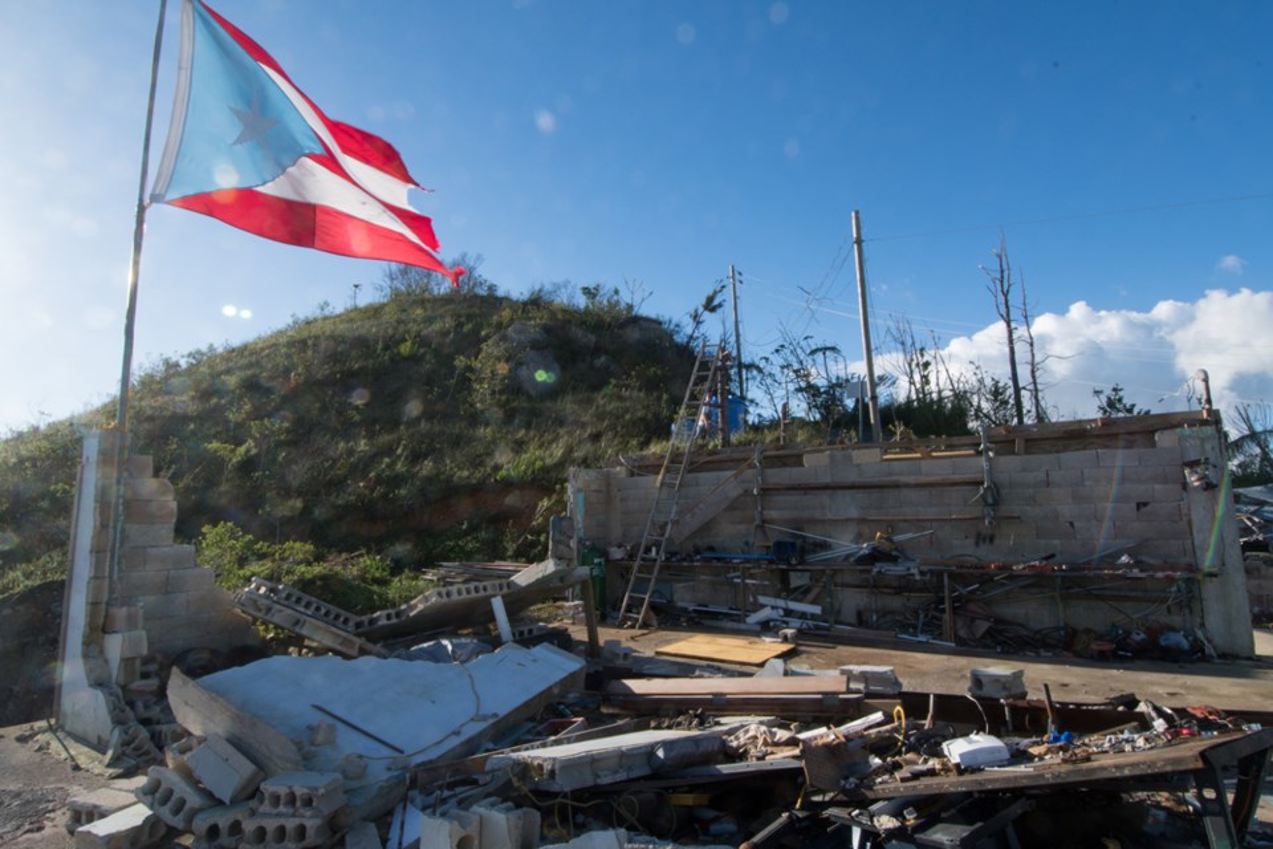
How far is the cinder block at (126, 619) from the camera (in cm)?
681.6
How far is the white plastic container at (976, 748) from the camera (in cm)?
438.3
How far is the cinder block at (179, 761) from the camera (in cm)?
503.9
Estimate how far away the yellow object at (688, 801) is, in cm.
489.5
